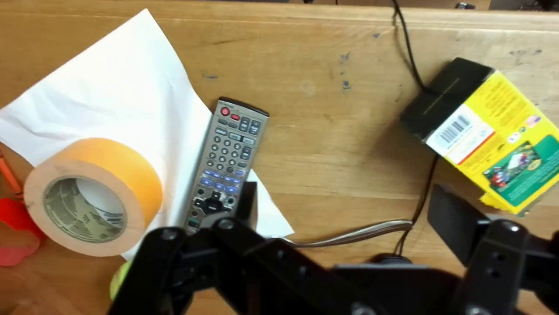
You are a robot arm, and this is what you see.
Query: Distance from camera: which is greater, the spot at pixel (x=488, y=139) or the spot at pixel (x=343, y=232)?
Result: The spot at pixel (x=343, y=232).
Query: Let me check the distance from the spot at pixel (x=532, y=36) to the spot at pixel (x=436, y=172).
Result: 14.7 cm.
Query: Measure how far the white paper at (x=126, y=79) and the tabletop at (x=323, y=153) are from each other.
Result: 20.7 cm.
Query: How far into the scene is the white paper at (x=126, y=79), counting from the camera?
Result: 30.5 cm.
Query: Tell me how far into the scene the spot at pixel (x=436, y=172) sits, measured from the camera.
Result: 34.5 cm.
Query: How far does the spot at pixel (x=473, y=40) lie from the point of view of this shot?
Result: 28.4 cm.
Query: Guess how far the spot at pixel (x=34, y=213) is from the lens.
Result: 31.9 cm.
